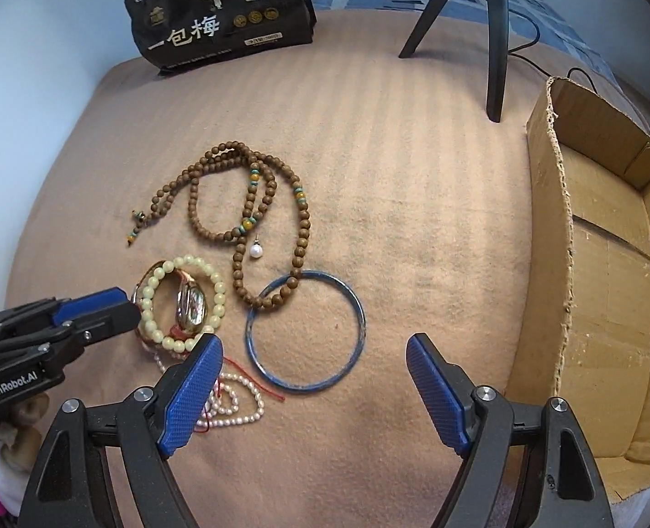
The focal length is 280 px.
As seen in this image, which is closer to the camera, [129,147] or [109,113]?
[129,147]

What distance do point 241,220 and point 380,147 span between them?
11.4 centimetres

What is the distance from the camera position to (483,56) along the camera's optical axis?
0.219 meters

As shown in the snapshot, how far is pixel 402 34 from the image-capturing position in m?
0.246

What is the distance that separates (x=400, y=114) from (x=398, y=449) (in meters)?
0.236

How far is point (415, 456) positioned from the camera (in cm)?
12.4

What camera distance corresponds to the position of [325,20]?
0.278 metres

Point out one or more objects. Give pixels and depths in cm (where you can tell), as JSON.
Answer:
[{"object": "black snack bag", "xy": [219, 13]}, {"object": "small pearl strand", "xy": [237, 410]}, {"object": "blue bangle", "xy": [307, 330]}, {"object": "open cardboard box", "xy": [594, 278]}, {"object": "pale green bead bracelet", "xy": [215, 287]}, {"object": "pearl drop", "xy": [255, 251], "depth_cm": 17.6}]

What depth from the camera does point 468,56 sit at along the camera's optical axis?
0.221 metres

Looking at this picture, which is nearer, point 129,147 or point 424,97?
point 424,97

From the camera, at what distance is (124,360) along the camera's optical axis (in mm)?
170

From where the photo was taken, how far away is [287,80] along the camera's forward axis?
23.8 centimetres

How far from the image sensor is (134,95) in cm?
30.2

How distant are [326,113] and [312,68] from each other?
8.2cm

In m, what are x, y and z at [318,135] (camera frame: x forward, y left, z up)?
(0.205, 0.005, 0.101)

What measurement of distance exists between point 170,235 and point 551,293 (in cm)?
25.1

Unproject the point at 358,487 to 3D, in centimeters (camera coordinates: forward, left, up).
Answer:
(12.3, -2.1, -12.8)

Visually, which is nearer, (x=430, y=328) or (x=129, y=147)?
(x=430, y=328)
